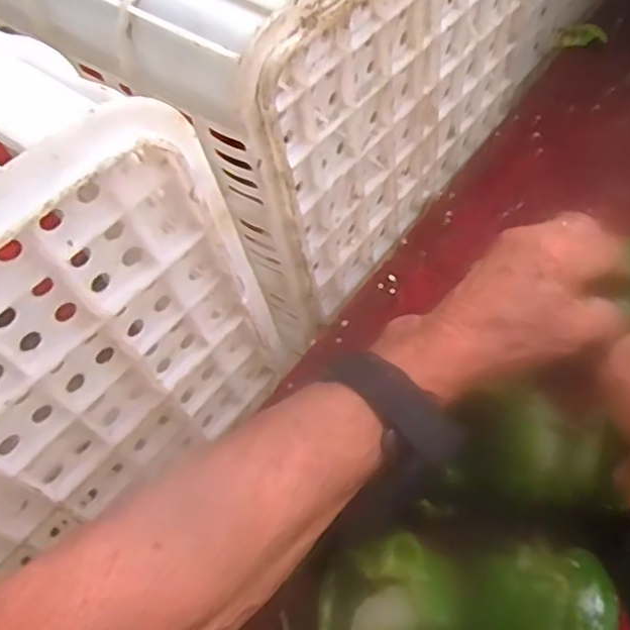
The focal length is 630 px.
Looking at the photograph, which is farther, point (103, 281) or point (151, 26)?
point (151, 26)

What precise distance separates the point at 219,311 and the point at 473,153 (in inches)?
12.18

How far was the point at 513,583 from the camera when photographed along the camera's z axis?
32.0 cm

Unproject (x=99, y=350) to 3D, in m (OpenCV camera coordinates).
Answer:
(-0.107, 0.017, 0.358)

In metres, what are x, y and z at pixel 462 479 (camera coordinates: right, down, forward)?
(0.091, 0.098, 0.372)

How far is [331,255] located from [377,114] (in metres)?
0.11

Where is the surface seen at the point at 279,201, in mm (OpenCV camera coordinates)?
(-19, -72, 402)

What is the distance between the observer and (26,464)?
0.35m

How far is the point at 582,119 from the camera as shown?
0.57 metres

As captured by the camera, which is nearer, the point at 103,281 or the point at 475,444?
the point at 103,281

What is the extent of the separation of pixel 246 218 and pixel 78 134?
175 mm

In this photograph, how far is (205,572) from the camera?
0.796 ft

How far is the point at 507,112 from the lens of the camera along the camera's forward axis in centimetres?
61.1

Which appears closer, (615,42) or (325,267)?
(325,267)

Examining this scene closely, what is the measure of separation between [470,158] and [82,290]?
1.269 ft

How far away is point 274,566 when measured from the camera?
0.885ft

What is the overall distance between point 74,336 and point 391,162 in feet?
0.87

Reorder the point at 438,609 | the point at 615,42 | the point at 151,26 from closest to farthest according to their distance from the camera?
the point at 438,609, the point at 151,26, the point at 615,42

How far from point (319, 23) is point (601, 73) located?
404 millimetres

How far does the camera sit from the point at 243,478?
0.864 feet

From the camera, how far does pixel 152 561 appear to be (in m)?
0.24

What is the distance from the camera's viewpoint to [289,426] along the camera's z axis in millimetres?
283

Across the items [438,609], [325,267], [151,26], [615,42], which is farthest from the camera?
[615,42]
